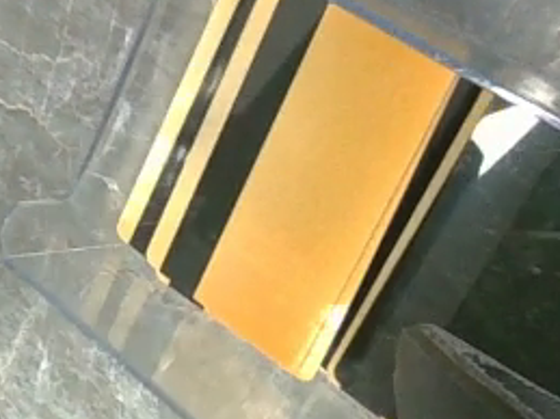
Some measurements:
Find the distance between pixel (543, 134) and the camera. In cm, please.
21.1
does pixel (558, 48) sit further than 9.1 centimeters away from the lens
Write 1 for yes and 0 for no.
1
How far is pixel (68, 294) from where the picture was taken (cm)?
29.7
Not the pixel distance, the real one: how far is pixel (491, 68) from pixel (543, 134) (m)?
0.023
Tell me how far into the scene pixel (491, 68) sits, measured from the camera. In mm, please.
225
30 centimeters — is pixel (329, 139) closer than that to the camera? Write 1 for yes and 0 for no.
1
